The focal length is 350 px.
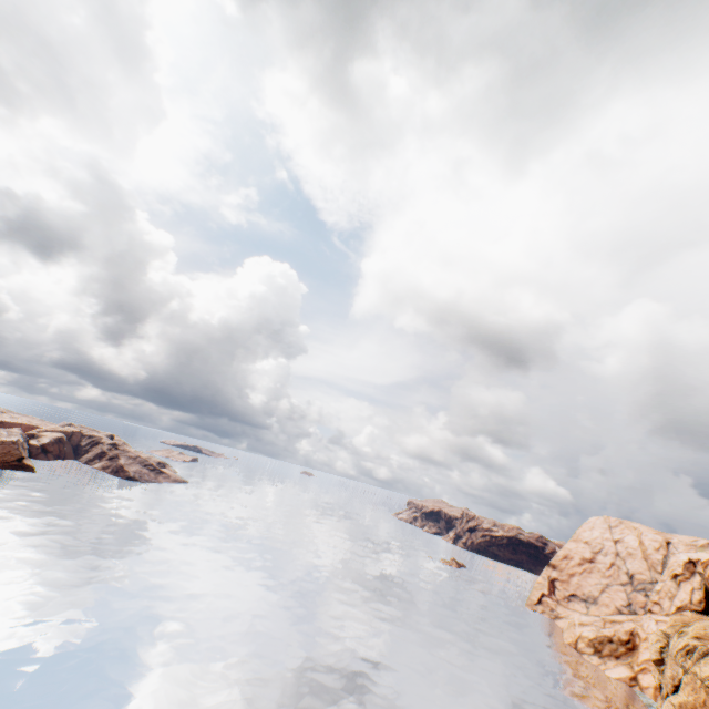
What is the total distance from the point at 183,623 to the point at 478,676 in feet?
136

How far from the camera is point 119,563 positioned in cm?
5628

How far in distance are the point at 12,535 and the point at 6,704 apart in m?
39.3

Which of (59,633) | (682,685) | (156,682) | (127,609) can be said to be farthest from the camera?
(682,685)

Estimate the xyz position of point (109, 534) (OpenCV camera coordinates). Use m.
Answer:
(-46.38, 34.02, 67.00)

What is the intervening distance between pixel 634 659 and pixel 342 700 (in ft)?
198

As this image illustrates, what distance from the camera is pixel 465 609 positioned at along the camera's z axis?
3061 inches

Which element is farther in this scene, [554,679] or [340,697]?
[554,679]

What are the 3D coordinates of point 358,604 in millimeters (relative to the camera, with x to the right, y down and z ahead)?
(714, 45981, 65250)

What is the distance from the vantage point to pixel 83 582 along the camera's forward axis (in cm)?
4806

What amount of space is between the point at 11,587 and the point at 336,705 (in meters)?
40.7

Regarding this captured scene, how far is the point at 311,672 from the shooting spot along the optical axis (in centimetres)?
4156

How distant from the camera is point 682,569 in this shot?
72.6 meters

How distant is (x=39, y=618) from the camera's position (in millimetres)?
38406

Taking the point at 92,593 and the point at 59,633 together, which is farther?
the point at 92,593

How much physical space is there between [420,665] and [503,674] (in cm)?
1454

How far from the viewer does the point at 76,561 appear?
5338 cm

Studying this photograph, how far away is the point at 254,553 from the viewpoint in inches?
3073

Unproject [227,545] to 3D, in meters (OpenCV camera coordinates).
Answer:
(-28.11, 42.35, 78.56)

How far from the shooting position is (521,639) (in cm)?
6900

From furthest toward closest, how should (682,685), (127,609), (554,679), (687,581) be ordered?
(687,581), (554,679), (682,685), (127,609)

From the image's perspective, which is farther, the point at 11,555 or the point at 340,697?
the point at 11,555

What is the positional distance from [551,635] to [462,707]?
47.8 m
